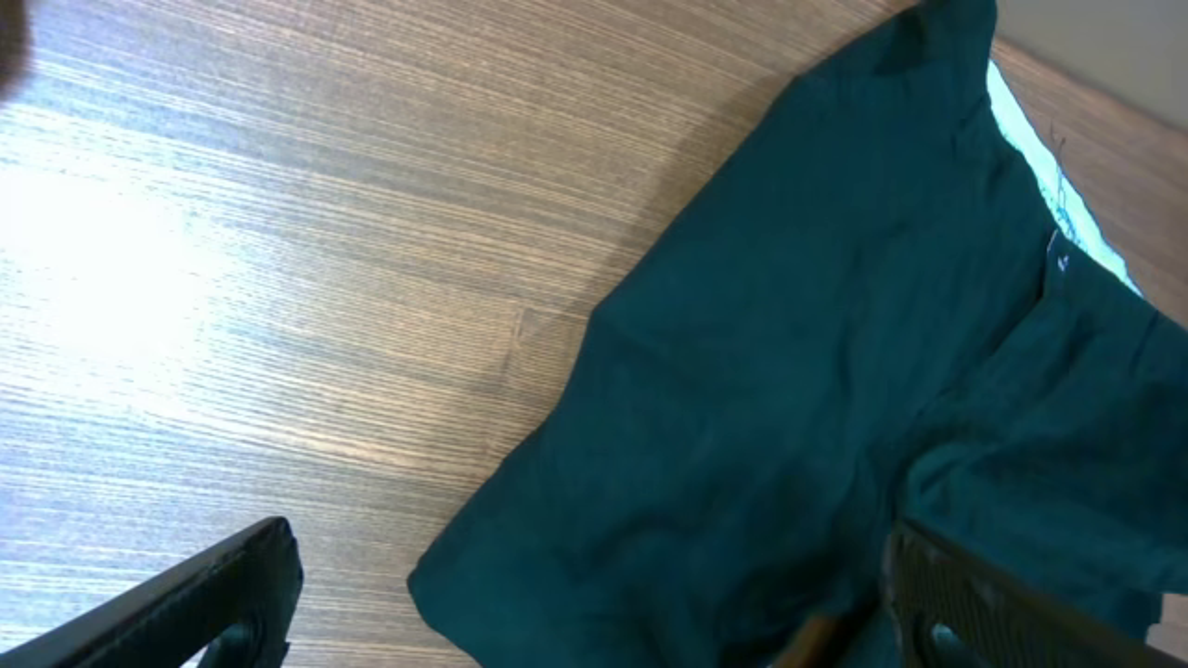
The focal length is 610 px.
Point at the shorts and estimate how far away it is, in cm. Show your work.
Position in the image: (838, 372)
Opposite edges: (798, 78), (798, 628)
Size in pixels = 628 - 78 = 550 px
Physical size: about 33.5 cm
Depth = focal length * physical size / size in pixels = 610 * 33.5 / 550 = 37.2 cm
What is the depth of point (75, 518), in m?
0.267
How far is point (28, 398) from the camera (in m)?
0.264
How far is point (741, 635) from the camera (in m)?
0.350
